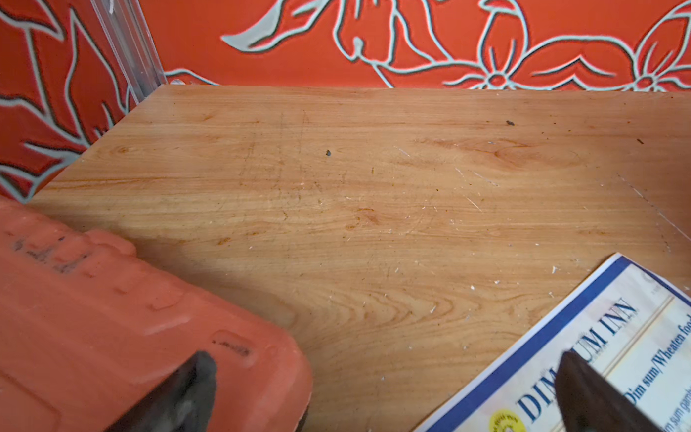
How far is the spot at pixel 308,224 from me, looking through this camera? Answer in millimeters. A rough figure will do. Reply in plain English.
Close to 280 mm.
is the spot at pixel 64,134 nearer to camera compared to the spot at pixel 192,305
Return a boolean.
False
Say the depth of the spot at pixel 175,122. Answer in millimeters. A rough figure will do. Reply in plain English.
410 mm or so.
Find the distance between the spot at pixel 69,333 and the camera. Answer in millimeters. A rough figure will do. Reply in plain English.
I'd say 161 mm.
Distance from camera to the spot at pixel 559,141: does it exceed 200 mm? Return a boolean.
True
